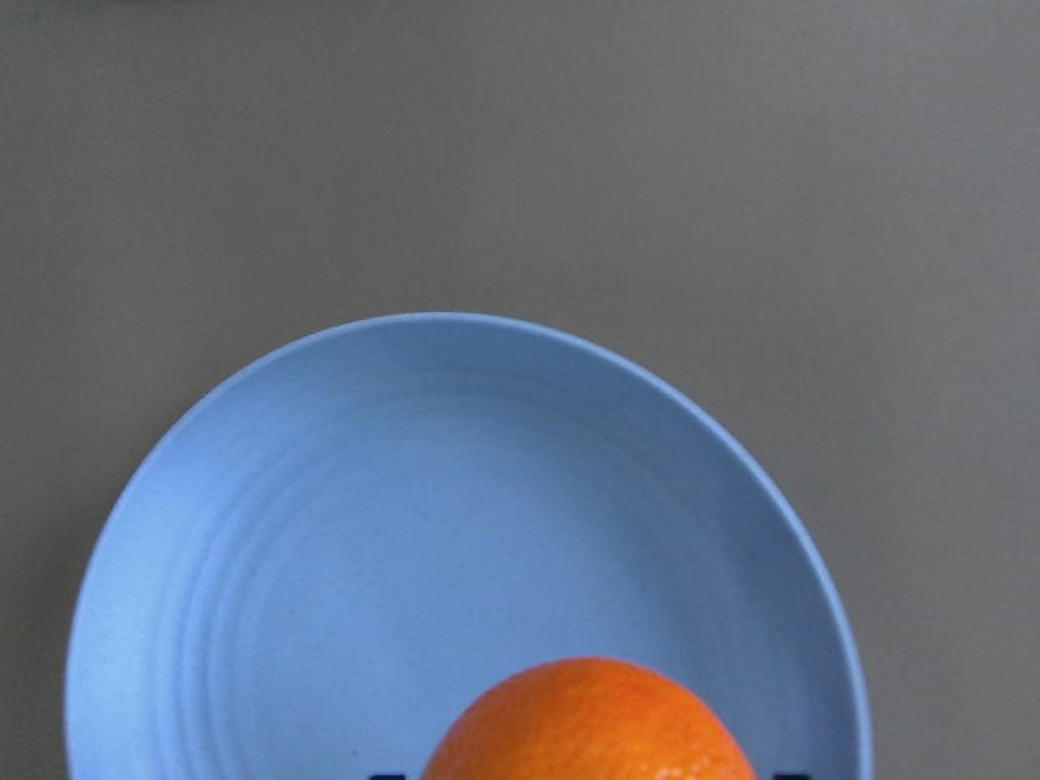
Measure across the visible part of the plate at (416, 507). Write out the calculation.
Physical size ≈ 20.5 cm
Edges: (96, 546), (811, 546)
Apparent size = 811 − 96 = 715 px
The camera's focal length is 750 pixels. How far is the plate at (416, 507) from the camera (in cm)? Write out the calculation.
Depth = focal length × physical size ÷ apparent size = 750 × 20.5 ÷ 715 = 21.5 cm
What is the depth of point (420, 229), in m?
0.247
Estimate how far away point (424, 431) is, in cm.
23.6
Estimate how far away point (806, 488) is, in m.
0.221
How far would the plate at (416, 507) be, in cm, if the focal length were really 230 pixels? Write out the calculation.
Depth = focal length × physical size ÷ apparent size = 230 × 20.5 ÷ 715 = 6.6 cm
